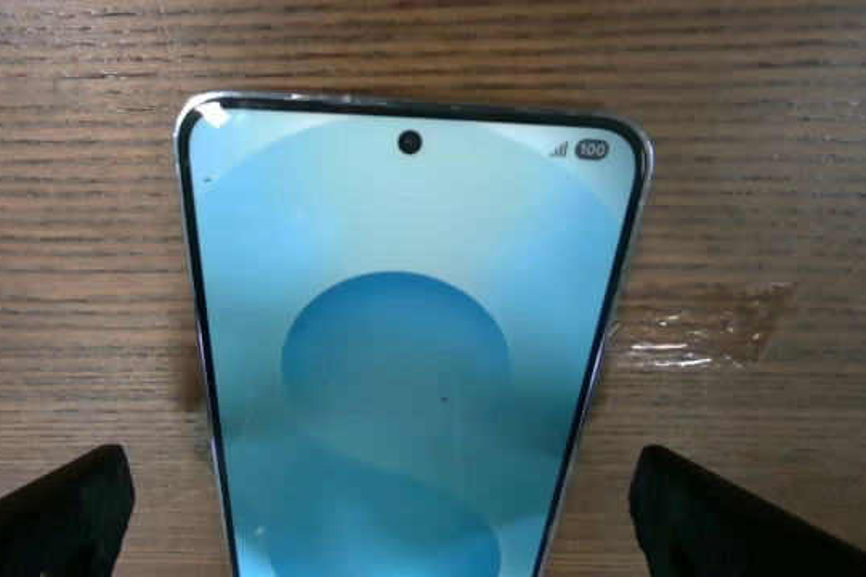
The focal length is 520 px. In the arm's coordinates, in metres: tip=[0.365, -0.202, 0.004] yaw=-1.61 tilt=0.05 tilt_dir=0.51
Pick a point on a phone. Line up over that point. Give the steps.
Phone: at (411, 353)
Where the gripper would land: (383, 450)
Error right in the picture ≈ 0.004 m
Error up in the picture ≈ 0.022 m
Picture right, in the arm's axes = (cos(yaw), sin(yaw)) = (cos(-1.61), sin(-1.61)) = (-0.039, -0.999)
Picture up, in the arm's axes = (-sin(yaw), cos(yaw)) = (0.999, -0.039)
Move = error right * picture right + error up * picture up = 0.004 * (-0.039, -0.999) + 0.022 * (0.999, -0.039) = (0.022, -0.005) m
Target = tip + move = (0.365, -0.202) + (0.022, -0.005) = (0.387, -0.207) m
Length of the move = sqrt(0.022^2 + (-0.005)^2) = 0.023 m
Lined up before moving (within 0.02 m)? 0.023 >= 0.02, so no
